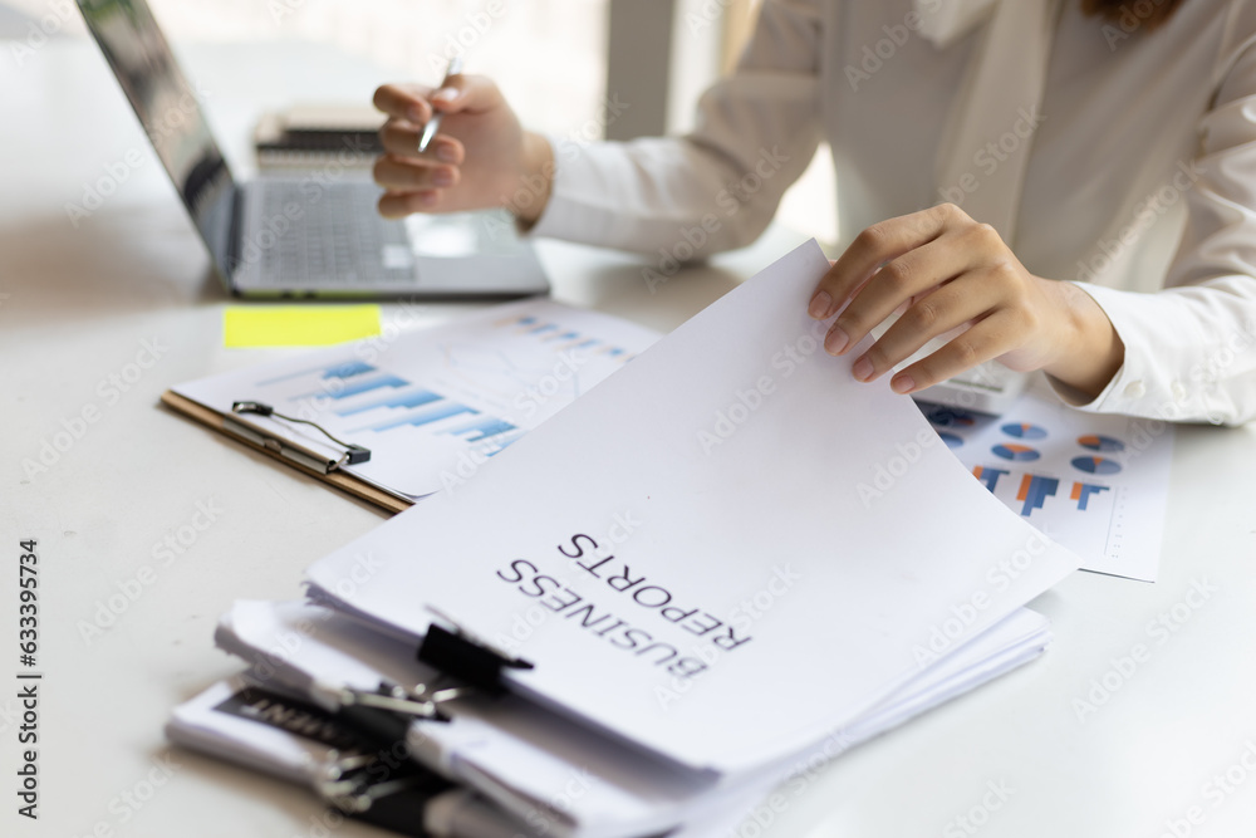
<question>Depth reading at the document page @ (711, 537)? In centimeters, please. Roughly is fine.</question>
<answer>About 63 centimetres.</answer>
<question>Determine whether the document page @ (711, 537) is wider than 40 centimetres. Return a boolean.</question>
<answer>False</answer>
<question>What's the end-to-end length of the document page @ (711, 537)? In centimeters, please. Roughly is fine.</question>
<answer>About 29 centimetres.</answer>
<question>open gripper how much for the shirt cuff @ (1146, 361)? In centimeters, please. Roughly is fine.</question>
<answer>About 7 centimetres.</answer>
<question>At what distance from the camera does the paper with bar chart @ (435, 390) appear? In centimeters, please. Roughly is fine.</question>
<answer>About 80 centimetres.</answer>
